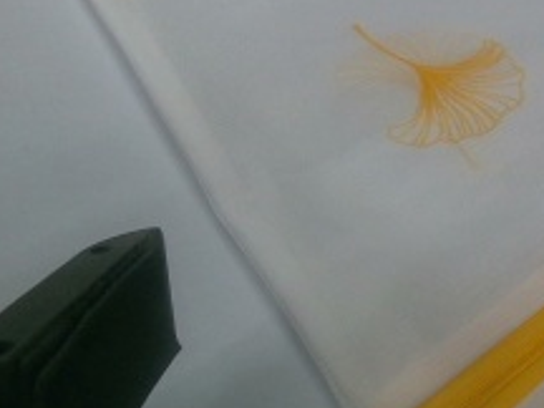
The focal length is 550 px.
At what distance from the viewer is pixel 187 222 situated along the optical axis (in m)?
0.15

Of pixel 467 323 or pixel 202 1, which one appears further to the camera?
pixel 202 1

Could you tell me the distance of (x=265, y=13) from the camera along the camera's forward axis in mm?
193

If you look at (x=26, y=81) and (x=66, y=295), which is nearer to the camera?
(x=66, y=295)

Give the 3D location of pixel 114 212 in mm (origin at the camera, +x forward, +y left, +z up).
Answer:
(155, 41, -2)

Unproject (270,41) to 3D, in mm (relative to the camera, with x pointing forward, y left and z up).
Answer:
(185, 0, 54)

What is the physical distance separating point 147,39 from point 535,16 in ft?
0.45

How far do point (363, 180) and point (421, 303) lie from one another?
1.54 inches

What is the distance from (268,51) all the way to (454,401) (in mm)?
122

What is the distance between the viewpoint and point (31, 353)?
0.06m

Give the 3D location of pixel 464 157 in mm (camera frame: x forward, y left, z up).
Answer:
(158, -58, 14)

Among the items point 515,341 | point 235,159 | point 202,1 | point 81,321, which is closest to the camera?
point 81,321

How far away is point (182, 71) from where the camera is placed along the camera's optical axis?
0.18 meters

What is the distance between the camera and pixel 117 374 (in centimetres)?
7.9

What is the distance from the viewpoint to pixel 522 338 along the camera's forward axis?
0.433 feet

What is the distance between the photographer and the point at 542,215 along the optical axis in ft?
0.49

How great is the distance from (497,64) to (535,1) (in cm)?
4.1

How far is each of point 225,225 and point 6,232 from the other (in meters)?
0.06

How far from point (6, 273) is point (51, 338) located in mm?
90

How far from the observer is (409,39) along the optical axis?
0.18m

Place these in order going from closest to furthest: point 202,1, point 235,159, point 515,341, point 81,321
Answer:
point 81,321 → point 515,341 → point 235,159 → point 202,1

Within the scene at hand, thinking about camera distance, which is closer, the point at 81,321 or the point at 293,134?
the point at 81,321

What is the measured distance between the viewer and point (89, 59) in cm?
18.4
